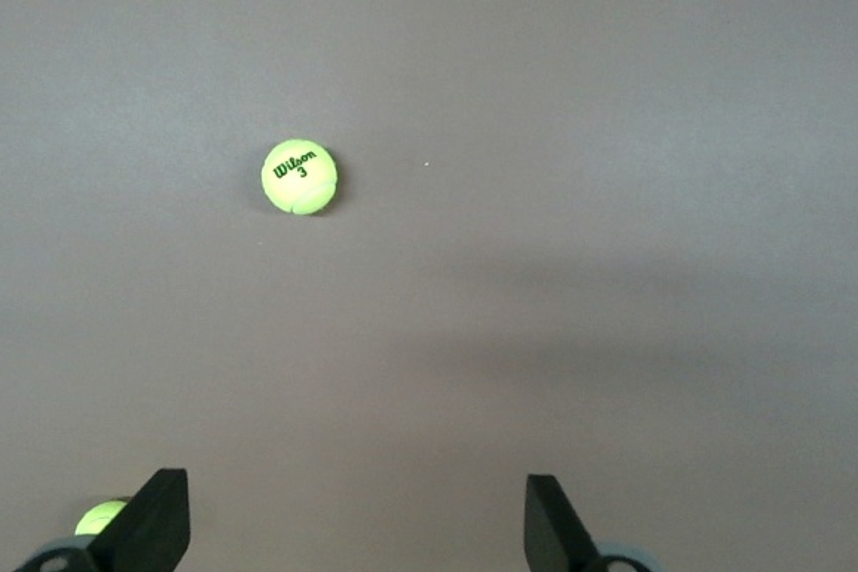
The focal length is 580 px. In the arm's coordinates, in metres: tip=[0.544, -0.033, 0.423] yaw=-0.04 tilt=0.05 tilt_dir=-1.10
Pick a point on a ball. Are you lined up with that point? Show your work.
Ball: pixel (298, 173)
Where the gripper would land: (374, 296)
Offset right in the picture ≈ -0.064 m
Offset up in the picture ≈ 0.121 m
Picture right, in the arm's axes = (cos(yaw), sin(yaw)) = (cos(-0.04), sin(-0.04)) = (0.999, -0.040)
Picture up, in the arm's axes = (-sin(yaw), cos(yaw)) = (0.040, 0.999)
Move = offset right × picture right + offset up × picture up = -0.064 × (0.999, -0.040) + 0.121 × (0.040, 0.999) = (-0.059, 0.123) m
New position = tip + move = (0.544, -0.033) + (-0.059, 0.123) = (0.485, 0.090) m
Distance to move = √((-0.059)² + 0.123²) = 0.136 m
Lined up (within 0.02 m)? 0.136 ≥ 0.02, so no
